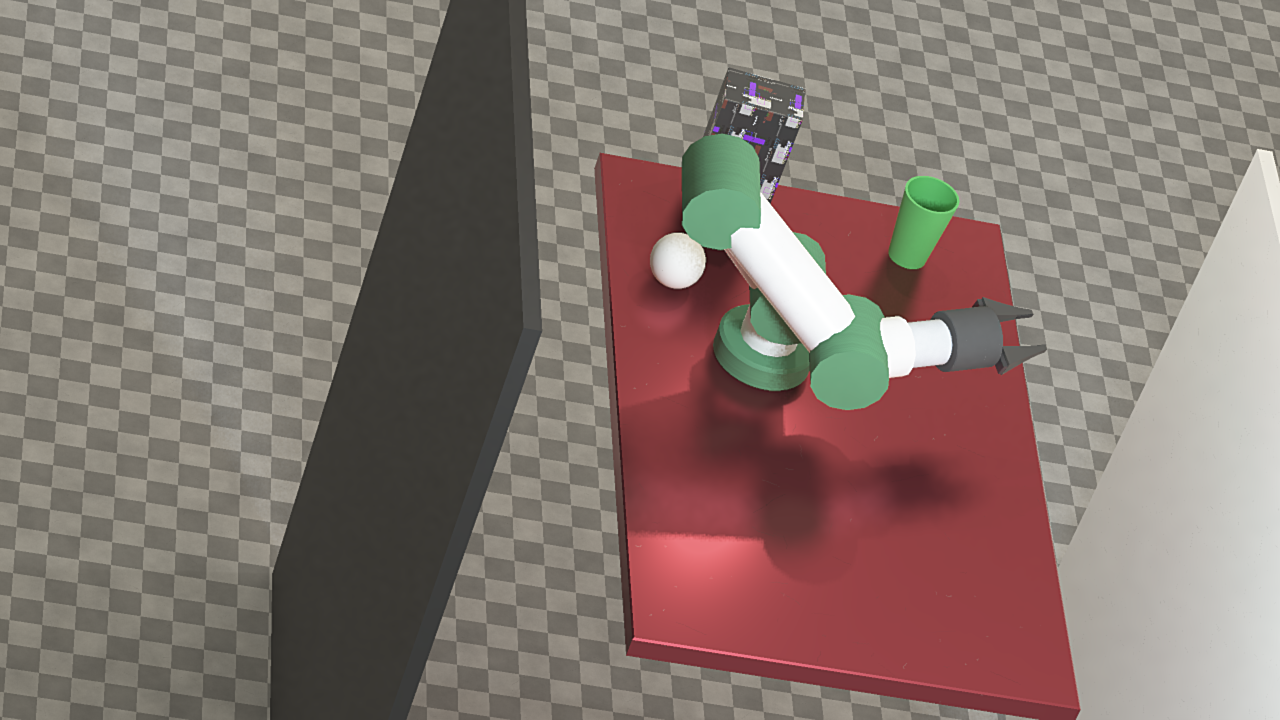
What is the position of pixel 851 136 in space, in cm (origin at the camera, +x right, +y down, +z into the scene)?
(33.6, -35.5, 705.7)

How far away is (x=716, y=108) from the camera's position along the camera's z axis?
17.761 ft

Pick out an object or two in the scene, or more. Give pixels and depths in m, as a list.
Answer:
- cup [921,220]: 5.444 m

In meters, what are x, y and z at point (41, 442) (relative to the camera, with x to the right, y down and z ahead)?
(-0.815, 0.112, 6.058)

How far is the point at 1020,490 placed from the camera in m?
5.256

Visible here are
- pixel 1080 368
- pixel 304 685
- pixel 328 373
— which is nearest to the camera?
pixel 304 685

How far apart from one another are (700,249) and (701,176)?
248 mm

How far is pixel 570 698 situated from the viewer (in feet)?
19.605

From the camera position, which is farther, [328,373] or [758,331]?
[328,373]

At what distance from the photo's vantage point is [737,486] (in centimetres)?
512.5

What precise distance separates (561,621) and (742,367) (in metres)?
0.932

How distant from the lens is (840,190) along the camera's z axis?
22.793ft

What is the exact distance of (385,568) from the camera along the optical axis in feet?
16.830

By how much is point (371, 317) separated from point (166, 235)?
0.980 m

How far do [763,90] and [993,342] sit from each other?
443 millimetres

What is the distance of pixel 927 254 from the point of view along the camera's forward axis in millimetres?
5496

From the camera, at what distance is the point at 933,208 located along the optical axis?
550.2 cm

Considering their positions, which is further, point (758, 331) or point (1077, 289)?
point (1077, 289)
